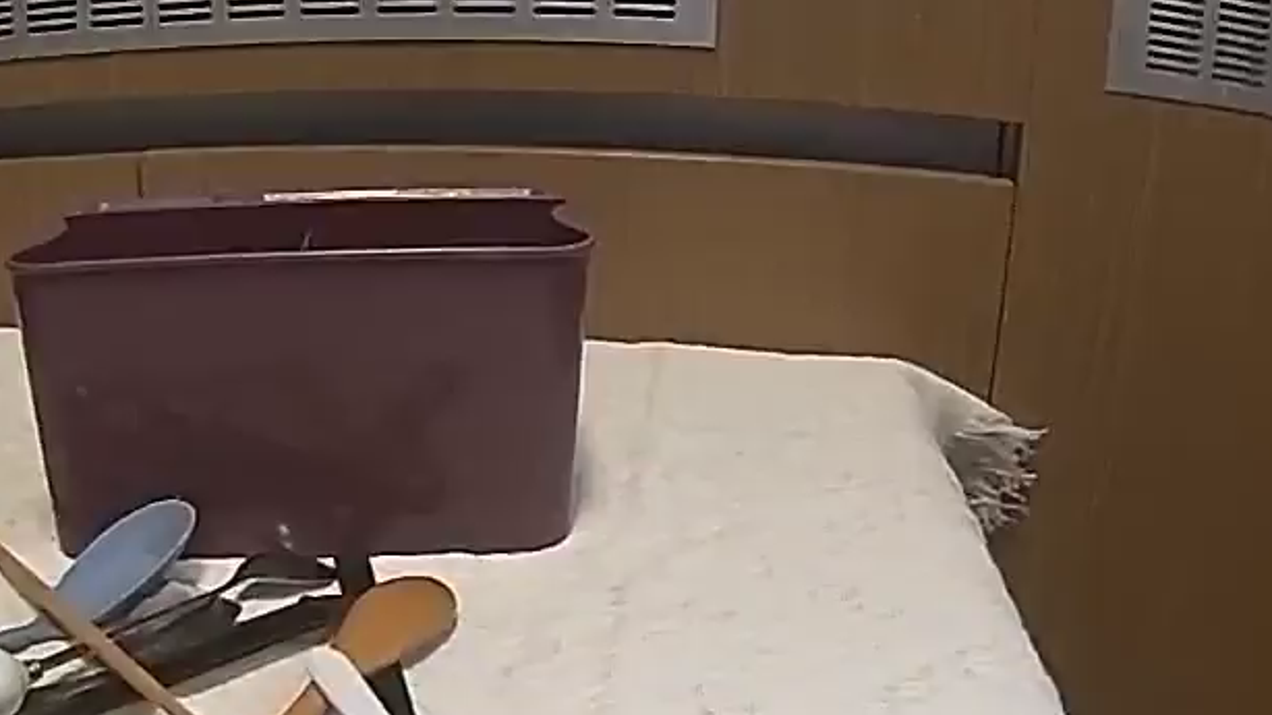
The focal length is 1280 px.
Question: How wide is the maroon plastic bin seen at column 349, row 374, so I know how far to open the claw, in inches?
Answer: 7.1

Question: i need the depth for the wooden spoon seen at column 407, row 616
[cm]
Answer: 37.6

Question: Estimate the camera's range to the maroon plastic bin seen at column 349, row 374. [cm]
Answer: 39.5

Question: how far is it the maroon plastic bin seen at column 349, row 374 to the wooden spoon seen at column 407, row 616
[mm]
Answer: 80

